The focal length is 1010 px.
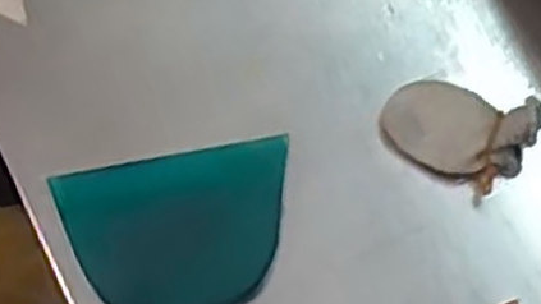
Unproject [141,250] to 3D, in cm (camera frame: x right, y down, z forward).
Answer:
(-4.5, 3.5, 35.3)

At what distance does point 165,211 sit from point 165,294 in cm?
2.9

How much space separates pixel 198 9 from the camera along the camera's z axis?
391mm

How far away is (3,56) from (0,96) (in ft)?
0.056

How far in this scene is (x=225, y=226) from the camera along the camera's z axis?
0.357 metres

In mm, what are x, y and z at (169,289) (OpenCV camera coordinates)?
(-35, 48, 353)

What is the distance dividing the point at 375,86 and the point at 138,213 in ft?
0.328

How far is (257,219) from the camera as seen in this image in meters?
0.359

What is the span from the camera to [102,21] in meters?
0.395

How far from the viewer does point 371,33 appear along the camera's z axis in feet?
1.258

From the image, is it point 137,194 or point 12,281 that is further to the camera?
point 12,281

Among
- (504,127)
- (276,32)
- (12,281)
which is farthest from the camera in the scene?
(12,281)

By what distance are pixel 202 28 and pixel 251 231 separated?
84 mm

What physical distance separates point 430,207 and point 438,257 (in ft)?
0.060

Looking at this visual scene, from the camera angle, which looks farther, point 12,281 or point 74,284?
point 12,281

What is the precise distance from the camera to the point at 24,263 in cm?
49.2

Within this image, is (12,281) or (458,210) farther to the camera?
(12,281)

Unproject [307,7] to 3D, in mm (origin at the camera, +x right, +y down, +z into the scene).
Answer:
(14, -56, 389)

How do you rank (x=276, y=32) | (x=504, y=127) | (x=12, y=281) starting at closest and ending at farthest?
(x=504, y=127)
(x=276, y=32)
(x=12, y=281)

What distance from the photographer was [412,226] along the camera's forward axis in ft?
1.184

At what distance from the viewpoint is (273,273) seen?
36.0cm

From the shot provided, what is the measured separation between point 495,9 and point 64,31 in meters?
0.168

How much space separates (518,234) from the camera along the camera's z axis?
36.0 cm
